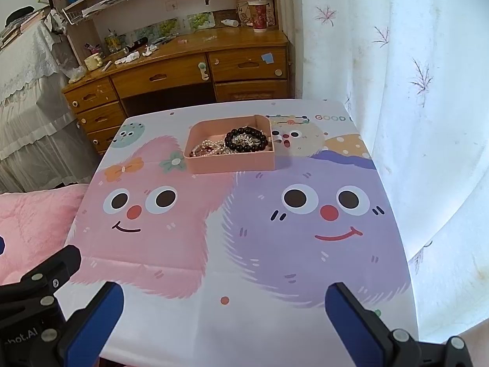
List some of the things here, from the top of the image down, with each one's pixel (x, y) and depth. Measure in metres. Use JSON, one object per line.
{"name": "wooden desk", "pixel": [239, 64], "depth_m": 0.873}
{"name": "pink tray", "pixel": [216, 130], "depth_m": 0.532}
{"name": "black bead bracelet", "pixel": [260, 143], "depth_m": 0.463}

